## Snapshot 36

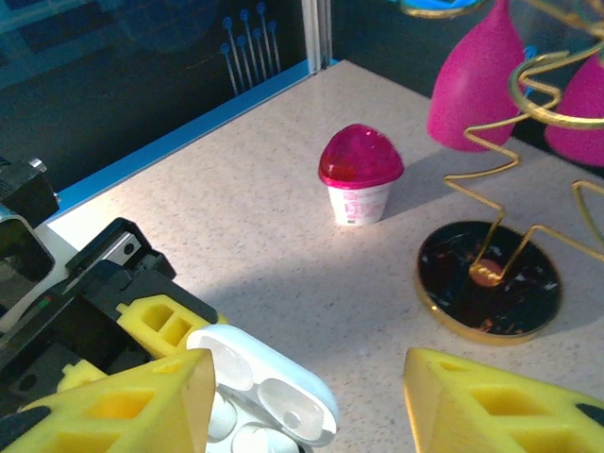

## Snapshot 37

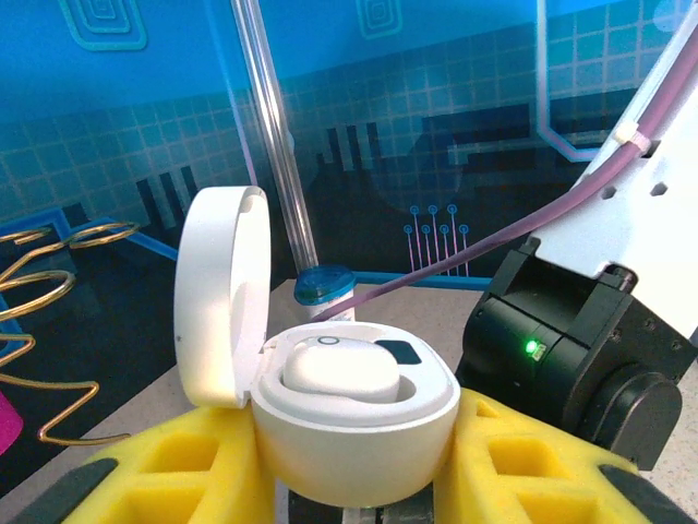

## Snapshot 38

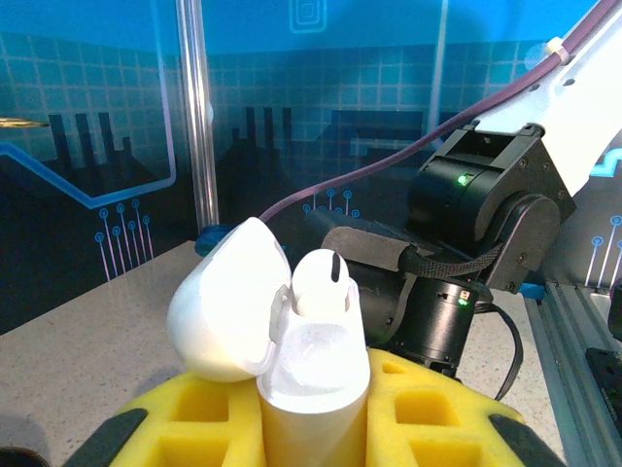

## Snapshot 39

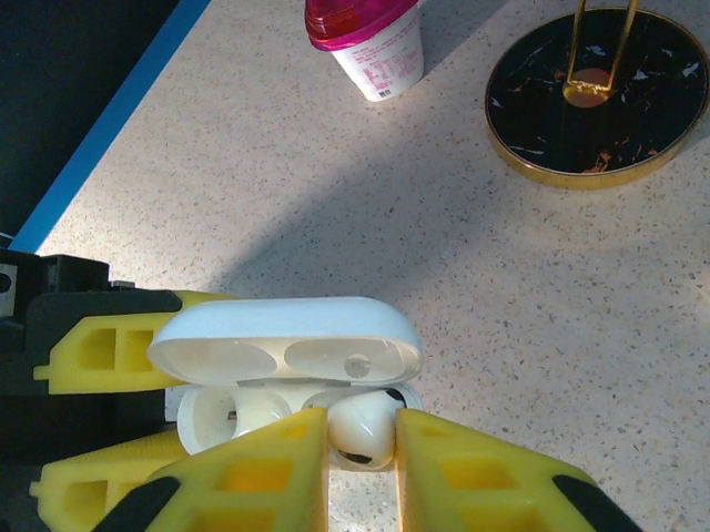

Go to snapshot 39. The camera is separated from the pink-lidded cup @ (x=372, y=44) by 344 mm.
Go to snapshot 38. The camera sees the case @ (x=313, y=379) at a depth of 69 mm.
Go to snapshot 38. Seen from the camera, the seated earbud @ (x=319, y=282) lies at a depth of 85 mm.
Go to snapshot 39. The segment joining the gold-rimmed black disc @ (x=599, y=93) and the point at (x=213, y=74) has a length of 423 mm.
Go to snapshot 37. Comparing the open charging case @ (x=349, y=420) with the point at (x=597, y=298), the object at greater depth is the point at (x=597, y=298).
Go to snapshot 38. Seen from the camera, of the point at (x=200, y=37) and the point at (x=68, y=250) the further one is the point at (x=200, y=37).
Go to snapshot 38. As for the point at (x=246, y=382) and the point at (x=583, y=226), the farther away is the point at (x=583, y=226).
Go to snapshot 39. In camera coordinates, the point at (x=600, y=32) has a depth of 341 mm.
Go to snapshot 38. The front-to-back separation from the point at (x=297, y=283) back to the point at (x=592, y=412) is 315 mm.
